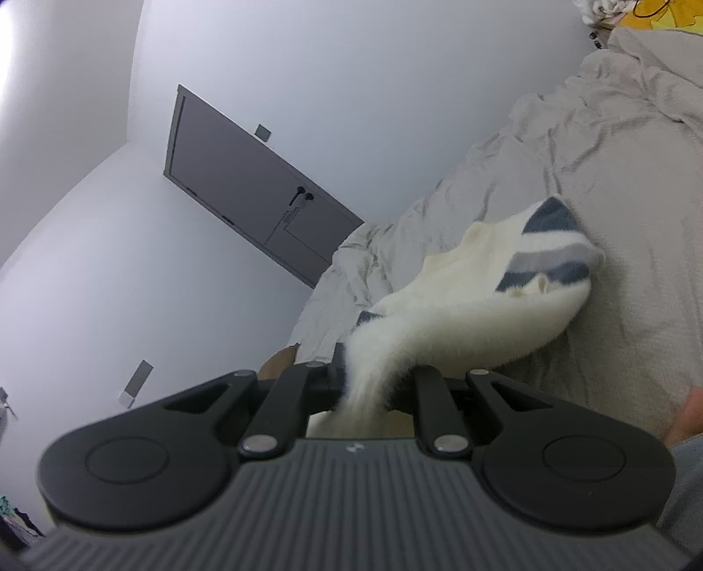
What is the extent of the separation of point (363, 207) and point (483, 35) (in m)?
1.089

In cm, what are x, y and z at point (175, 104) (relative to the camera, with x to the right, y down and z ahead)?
(-111.0, -102.1, 157.6)

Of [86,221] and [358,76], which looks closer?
[358,76]

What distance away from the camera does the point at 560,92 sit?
0.606m

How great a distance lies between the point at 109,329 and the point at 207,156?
1215 mm

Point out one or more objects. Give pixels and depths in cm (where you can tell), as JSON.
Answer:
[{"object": "sweater", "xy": [462, 316]}, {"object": "flat grey door", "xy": [246, 198], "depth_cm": 202.9}, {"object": "dark lever handle", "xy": [299, 192], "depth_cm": 185.1}]

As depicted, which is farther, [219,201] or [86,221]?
[219,201]

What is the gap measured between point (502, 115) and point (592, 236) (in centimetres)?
104.6

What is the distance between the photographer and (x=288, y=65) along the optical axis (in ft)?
4.180

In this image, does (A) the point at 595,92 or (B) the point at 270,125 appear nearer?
(A) the point at 595,92

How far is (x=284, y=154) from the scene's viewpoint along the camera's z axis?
1.681m

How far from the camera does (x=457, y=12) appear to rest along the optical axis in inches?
35.22

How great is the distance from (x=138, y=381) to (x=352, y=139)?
174.4 cm

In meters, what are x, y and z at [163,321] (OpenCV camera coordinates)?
(-1.194, 0.282, 1.739)

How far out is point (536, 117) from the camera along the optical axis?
0.655 meters

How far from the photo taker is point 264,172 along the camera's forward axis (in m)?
1.816

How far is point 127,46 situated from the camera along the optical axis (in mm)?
1205

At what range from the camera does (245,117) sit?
1.557 metres
